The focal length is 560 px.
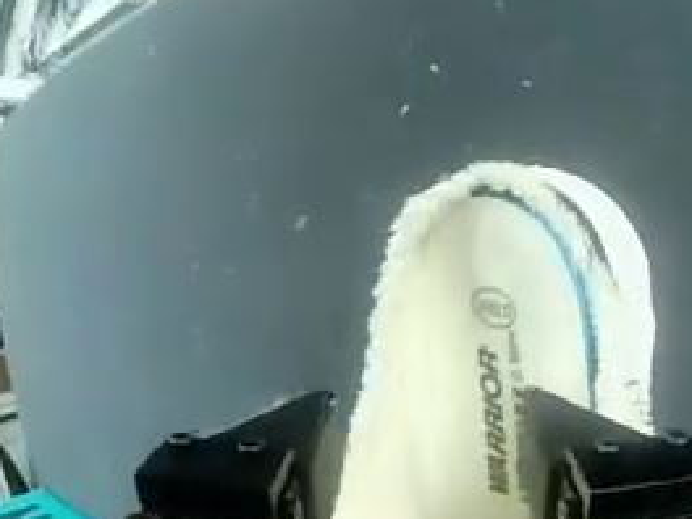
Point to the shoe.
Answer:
(473, 363)

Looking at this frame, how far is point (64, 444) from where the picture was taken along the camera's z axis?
45.4 centimetres

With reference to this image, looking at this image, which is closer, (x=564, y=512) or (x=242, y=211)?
(x=564, y=512)

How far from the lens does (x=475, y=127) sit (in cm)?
19.8

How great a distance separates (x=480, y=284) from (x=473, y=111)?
9.4 centimetres

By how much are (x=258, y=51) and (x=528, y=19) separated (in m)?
0.145

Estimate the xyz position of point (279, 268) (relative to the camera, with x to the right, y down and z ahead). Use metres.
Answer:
(-0.032, 0.005, 0.264)

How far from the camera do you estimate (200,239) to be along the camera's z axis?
301 millimetres

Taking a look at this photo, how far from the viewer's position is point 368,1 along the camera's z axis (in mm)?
225

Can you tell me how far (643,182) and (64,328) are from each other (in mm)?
439

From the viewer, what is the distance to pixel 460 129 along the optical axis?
202mm

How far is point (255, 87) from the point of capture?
0.271 metres

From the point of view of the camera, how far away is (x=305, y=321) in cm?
25.6

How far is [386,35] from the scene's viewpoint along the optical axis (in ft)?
0.723

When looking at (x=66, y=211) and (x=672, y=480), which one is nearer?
(x=672, y=480)

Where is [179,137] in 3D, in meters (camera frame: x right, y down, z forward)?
(-0.099, -0.069, 0.312)

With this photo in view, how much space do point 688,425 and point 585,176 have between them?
94 millimetres

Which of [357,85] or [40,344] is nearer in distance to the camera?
[357,85]
